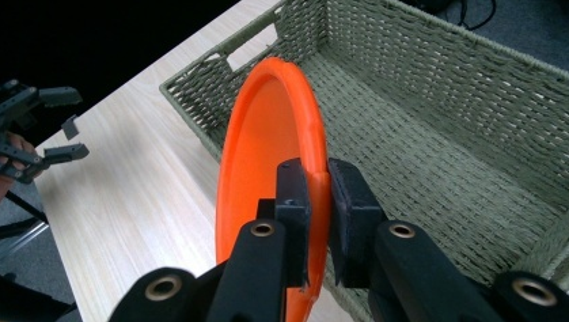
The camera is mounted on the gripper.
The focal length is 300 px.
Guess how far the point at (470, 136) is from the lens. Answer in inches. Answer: Estimated at 14.0 in.
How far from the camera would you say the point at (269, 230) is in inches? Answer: The depth is 2.8 in.
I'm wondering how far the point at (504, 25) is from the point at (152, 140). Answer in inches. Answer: About 63.4 in apart.
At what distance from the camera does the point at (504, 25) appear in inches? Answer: Close to 52.8 in.
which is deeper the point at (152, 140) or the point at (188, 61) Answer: The point at (188, 61), it's more distant.
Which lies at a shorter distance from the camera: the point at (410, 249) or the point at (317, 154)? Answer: Pretty sure it's the point at (410, 249).
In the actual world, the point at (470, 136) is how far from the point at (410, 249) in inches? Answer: Roughly 14.0 in.
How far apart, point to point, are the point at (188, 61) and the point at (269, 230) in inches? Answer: My estimate is 21.4 in.
